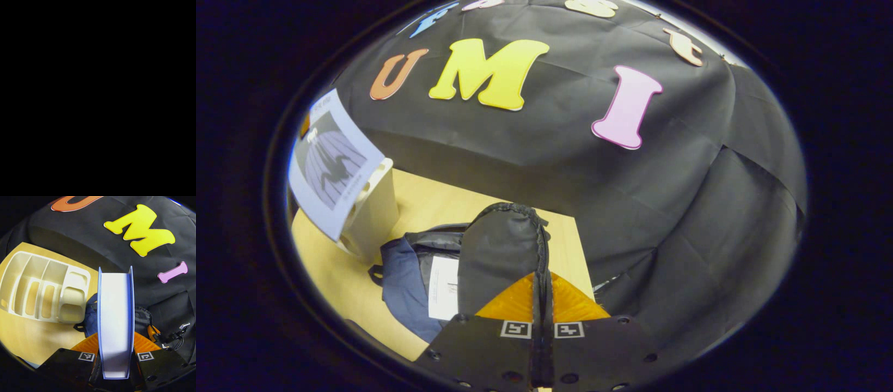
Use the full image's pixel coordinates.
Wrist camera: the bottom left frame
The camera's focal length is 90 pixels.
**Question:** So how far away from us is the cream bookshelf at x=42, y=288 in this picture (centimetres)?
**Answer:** ~36.7 centimetres

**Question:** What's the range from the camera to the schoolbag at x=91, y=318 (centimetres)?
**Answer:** ~45.1 centimetres

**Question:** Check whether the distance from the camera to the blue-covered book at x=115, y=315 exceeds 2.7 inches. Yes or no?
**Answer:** Yes

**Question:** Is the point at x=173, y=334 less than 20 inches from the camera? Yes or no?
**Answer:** Yes

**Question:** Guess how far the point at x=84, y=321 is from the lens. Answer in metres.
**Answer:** ~0.423 metres

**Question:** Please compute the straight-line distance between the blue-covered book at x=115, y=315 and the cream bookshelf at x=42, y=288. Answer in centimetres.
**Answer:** ~40.8 centimetres

